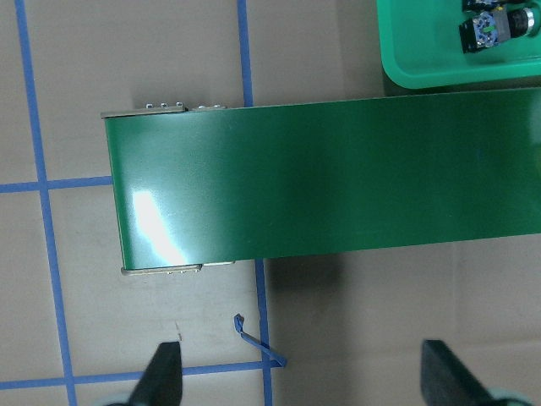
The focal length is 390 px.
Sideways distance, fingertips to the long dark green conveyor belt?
Right by 3.6 cm.
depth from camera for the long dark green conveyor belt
38.4 cm.
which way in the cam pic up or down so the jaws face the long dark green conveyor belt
Up.
